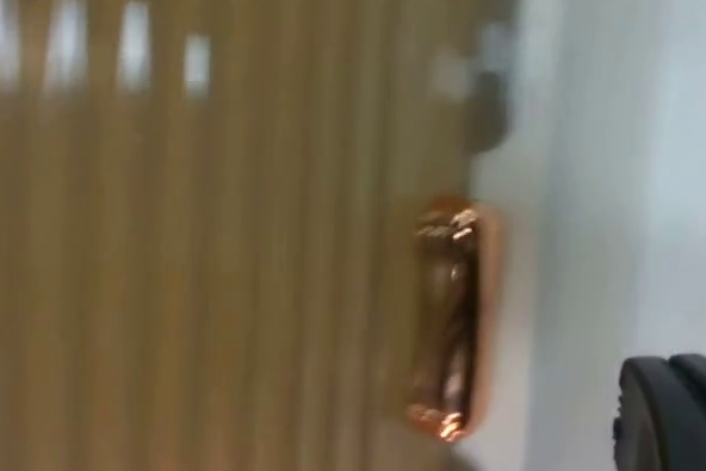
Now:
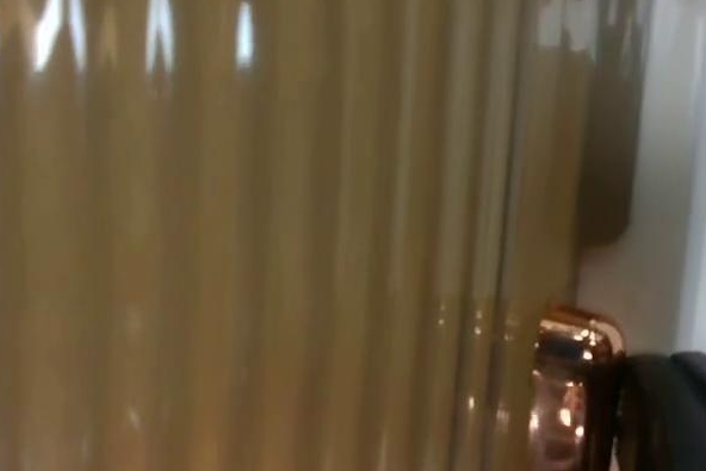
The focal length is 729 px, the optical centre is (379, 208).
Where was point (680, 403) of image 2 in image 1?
on the gripper
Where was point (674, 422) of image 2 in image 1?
on the gripper
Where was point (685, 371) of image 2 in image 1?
on the gripper
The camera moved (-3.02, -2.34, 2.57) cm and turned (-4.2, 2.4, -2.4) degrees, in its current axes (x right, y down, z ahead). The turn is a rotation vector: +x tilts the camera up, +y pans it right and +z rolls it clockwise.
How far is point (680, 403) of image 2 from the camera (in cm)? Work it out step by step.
Same point in image 1: it moves with the camera, so can't triangulate
Depth by eye ≈ 9.9 cm
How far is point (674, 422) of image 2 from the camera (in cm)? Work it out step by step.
Same point in image 1: it moves with the camera, so can't triangulate
Depth by eye ≈ 9.4 cm
